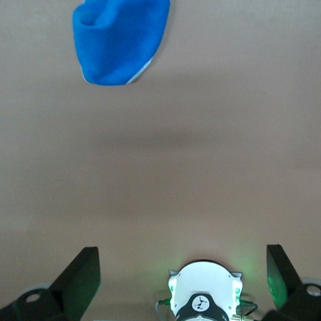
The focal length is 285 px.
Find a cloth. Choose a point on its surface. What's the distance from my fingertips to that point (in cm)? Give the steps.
Where the fingertips would meet: at (184, 249), depth ≈ 16.4 cm
Cloth: at (121, 30), depth ≈ 46.8 cm
Ahead = object depth - fingertip depth = 46.8 - 16.4 = 30.4 cm
Right of the fingertips ≈ -12.5 cm
Down from the fingertips ≈ -25.2 cm
Straight-line distance = √(ahead² + right² + down²) = √(30.4² + (-12.5)² + (-25.2)²) = 41.4 cm
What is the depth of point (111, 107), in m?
0.574
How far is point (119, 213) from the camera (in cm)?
66.9
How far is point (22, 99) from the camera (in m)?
0.580
